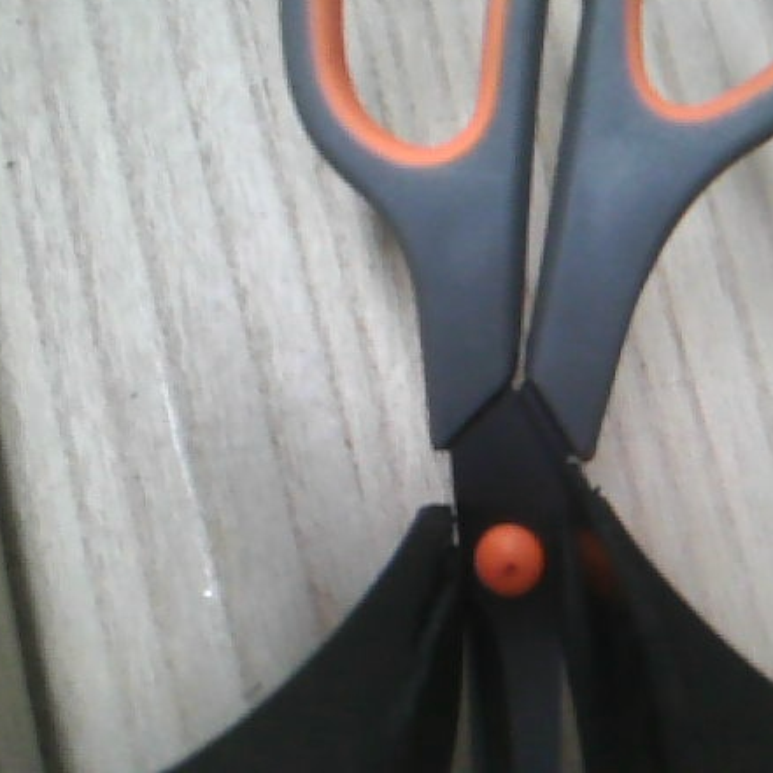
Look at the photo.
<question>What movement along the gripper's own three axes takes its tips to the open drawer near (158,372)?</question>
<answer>Left by 2.4 in, up by 0.5 in, forward by 1.5 in</answer>
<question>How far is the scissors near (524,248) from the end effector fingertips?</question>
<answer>~1.7 in</answer>
